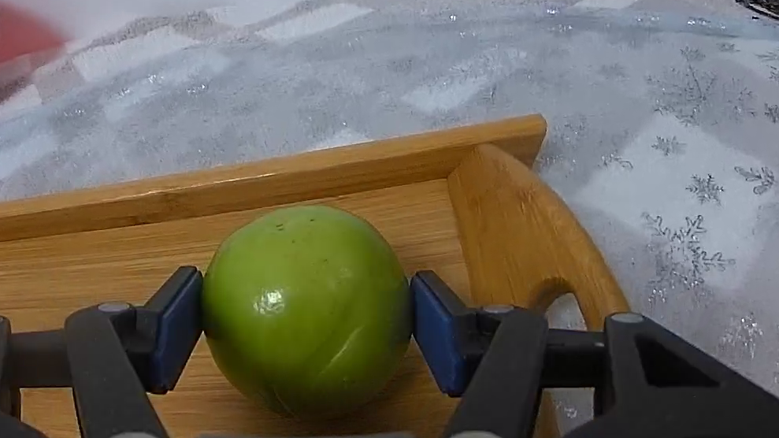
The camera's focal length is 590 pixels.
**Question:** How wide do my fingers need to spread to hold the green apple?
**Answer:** approx. 47 mm

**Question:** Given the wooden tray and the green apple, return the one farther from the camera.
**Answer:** the wooden tray

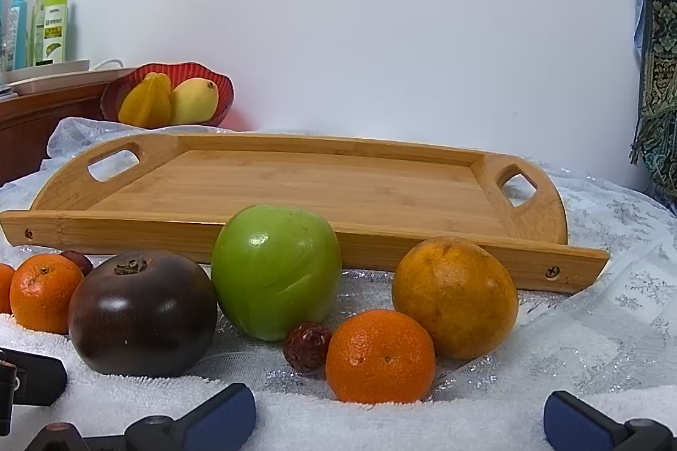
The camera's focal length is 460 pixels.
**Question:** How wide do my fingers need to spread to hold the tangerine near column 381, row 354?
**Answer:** approx. 38 mm

